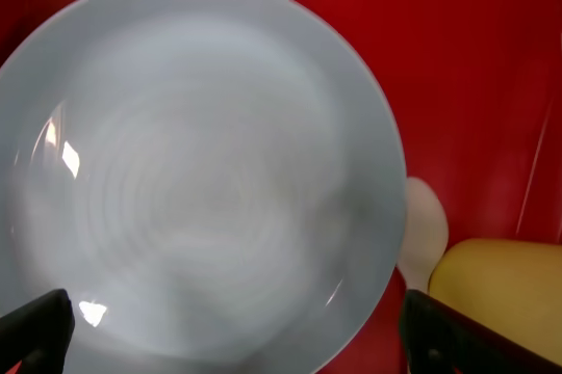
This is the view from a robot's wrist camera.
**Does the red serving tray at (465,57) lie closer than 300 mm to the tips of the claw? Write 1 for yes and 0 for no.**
1

